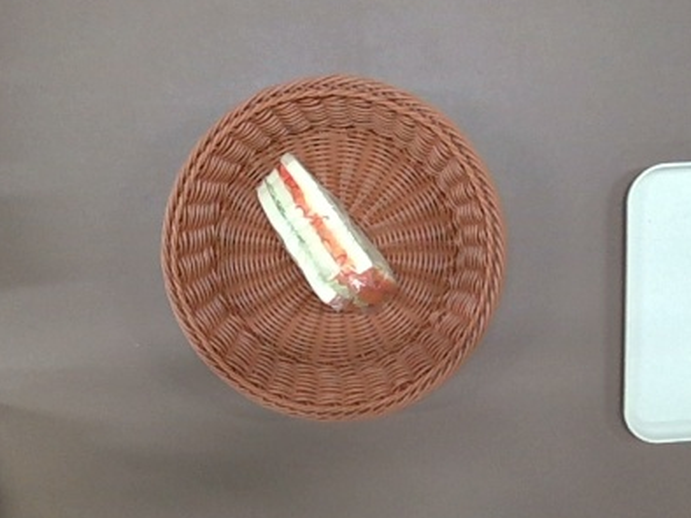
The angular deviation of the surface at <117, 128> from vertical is 90°.
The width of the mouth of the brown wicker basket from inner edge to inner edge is 275 millimetres.
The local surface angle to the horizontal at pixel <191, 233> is 58°.
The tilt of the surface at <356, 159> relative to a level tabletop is 1°.
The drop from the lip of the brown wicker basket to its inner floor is 45 millimetres.
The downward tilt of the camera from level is 84°.
